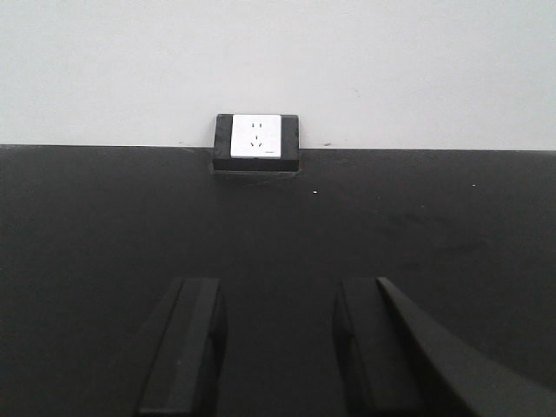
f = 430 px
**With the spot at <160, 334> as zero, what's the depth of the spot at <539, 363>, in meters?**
The gap is 0.328 m.

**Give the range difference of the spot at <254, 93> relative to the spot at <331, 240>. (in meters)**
It's 0.172 m deeper.

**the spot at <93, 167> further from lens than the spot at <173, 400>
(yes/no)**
yes

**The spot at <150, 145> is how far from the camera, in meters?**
Its depth is about 0.802 m.

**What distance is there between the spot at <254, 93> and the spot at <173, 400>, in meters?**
0.708 m

